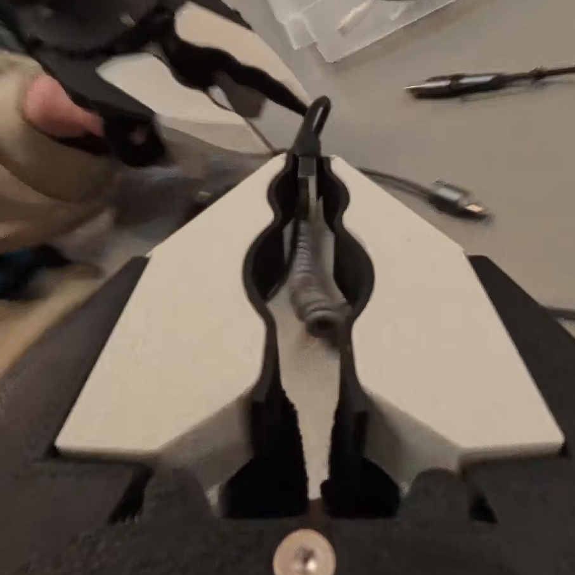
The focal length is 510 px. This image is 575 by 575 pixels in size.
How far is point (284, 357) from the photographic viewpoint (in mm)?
242

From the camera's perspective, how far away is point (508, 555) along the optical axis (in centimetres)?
5.4

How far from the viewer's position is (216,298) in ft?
0.289

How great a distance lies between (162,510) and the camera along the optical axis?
62mm

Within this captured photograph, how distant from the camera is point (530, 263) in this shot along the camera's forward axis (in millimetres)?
214

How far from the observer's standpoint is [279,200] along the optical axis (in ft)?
0.380

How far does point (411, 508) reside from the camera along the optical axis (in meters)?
0.061

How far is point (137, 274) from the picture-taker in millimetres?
94

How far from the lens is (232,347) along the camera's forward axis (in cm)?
8.0
